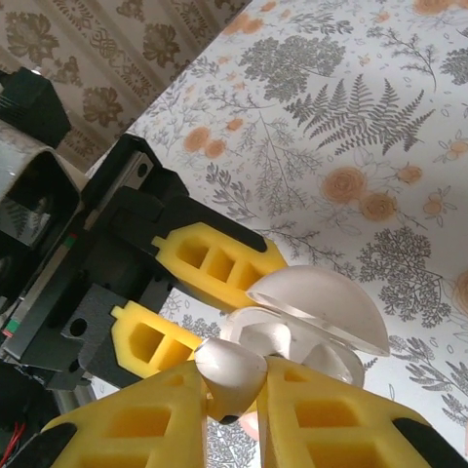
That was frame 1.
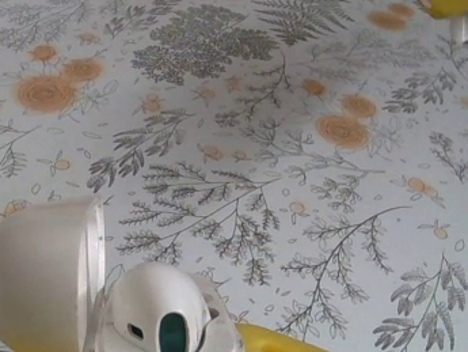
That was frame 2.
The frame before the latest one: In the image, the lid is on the right.
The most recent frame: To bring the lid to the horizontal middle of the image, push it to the right.
